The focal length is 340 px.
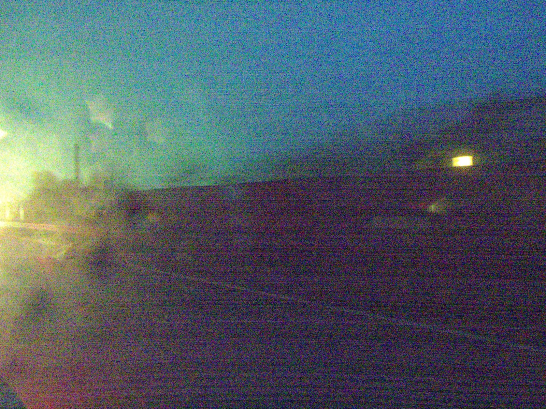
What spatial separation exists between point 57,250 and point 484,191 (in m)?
13.8

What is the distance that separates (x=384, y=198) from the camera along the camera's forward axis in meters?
6.87

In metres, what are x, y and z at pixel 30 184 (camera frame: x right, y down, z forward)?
(-13.71, -1.10, 18.66)

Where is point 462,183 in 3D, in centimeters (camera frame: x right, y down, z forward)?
(326, -35, 604)

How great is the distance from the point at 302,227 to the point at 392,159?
31478mm

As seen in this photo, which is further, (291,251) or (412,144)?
(412,144)

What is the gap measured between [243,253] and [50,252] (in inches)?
306

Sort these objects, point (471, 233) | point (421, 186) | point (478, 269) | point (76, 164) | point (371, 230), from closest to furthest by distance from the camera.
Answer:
point (478, 269) → point (471, 233) → point (421, 186) → point (371, 230) → point (76, 164)

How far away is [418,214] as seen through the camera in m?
6.51

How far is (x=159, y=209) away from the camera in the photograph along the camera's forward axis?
11911mm

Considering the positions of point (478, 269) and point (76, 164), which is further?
point (76, 164)

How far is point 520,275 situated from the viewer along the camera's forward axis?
470 cm

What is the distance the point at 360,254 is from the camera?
6100mm

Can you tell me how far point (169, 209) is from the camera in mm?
11492

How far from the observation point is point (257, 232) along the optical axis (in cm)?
898

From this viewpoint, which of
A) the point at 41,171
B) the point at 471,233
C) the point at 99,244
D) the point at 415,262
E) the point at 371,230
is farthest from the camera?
the point at 41,171

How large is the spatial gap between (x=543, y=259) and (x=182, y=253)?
28.2 feet

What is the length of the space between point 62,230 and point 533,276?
1640 cm

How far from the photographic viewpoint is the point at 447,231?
6172 millimetres

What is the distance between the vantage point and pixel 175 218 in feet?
36.6

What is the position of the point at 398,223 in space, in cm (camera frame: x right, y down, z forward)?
(242, 36, 673)

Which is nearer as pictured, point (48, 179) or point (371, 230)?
point (371, 230)

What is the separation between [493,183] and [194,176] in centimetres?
838
